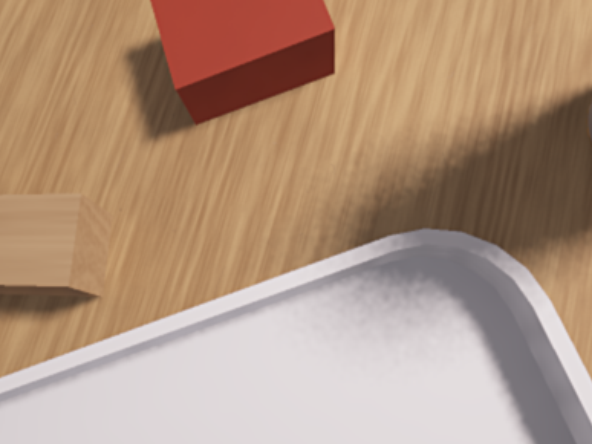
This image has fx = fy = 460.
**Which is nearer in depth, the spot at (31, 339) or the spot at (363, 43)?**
spot at (31, 339)

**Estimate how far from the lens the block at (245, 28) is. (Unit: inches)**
7.1

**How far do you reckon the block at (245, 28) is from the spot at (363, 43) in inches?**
2.1

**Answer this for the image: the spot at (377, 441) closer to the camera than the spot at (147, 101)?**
yes

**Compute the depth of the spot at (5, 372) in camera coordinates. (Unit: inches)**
6.9

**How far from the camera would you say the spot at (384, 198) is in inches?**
7.2

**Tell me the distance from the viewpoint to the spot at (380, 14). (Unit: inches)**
8.3

